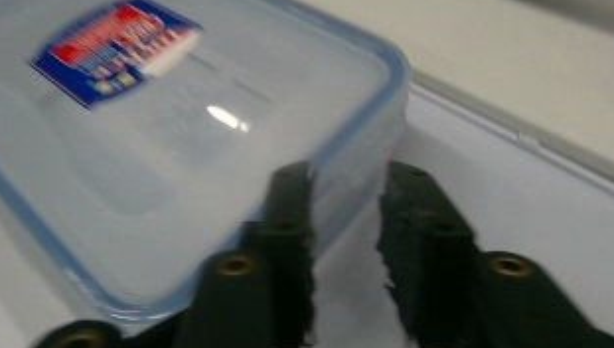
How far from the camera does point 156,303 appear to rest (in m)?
0.08

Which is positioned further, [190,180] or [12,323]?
[12,323]

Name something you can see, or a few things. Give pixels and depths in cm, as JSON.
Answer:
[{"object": "container", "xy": [133, 129], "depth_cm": 13.2}]

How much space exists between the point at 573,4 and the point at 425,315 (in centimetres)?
22.9

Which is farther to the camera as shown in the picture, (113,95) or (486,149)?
(486,149)

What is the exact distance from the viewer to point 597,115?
7.43 inches

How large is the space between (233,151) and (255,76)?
31mm

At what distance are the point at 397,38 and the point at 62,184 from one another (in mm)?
177

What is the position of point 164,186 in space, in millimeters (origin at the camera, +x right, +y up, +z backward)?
(-40, -4, -119)

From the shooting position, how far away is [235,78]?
0.14 m

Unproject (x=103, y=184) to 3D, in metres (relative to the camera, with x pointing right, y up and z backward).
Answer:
(-0.058, -0.003, -0.122)

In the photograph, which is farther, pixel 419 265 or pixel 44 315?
pixel 44 315

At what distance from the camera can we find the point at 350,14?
0.25 metres

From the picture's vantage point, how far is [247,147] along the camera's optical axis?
12.6 centimetres

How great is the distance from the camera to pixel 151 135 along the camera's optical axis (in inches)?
5.11

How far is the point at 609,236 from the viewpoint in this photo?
0.553 ft

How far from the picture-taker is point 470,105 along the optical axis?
20.5 centimetres

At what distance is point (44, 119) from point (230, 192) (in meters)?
0.07
